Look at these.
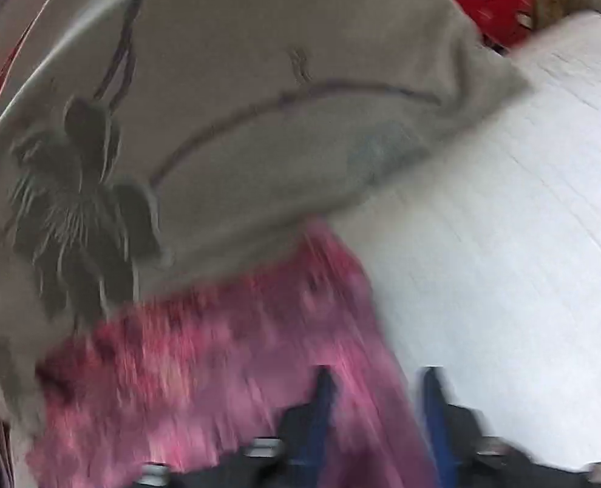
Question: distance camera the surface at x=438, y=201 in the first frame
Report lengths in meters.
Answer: ~0.200m.

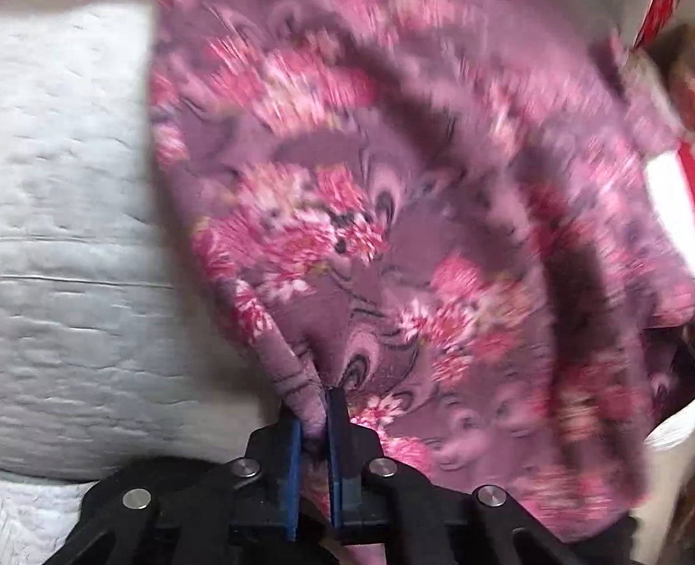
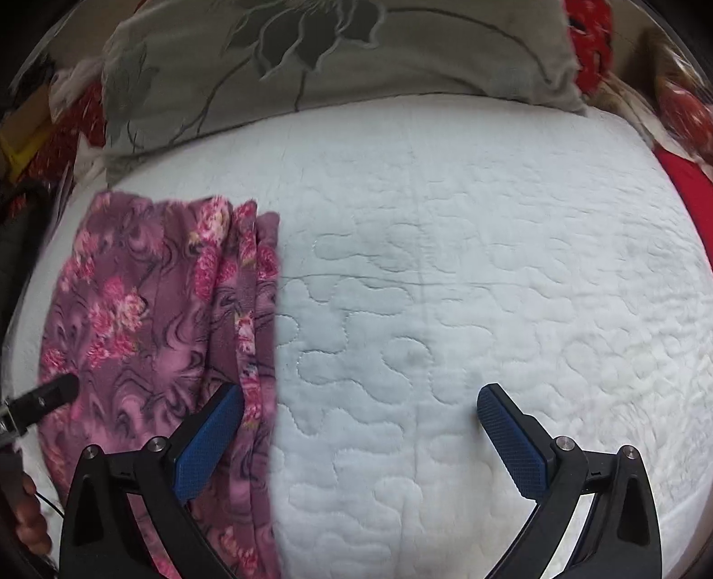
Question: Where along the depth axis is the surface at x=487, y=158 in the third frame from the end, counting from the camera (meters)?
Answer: ~0.195m.

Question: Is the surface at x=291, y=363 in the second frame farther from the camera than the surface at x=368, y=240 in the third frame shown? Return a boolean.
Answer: False

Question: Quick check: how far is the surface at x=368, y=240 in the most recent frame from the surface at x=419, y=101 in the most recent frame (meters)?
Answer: ~0.167m.

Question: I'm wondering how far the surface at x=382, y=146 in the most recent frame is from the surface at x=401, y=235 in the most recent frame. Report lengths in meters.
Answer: ~0.085m.

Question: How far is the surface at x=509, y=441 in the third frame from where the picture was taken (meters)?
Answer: ~0.076m.

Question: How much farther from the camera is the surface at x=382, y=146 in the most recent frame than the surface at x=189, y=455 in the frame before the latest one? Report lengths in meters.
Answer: 0.031m.

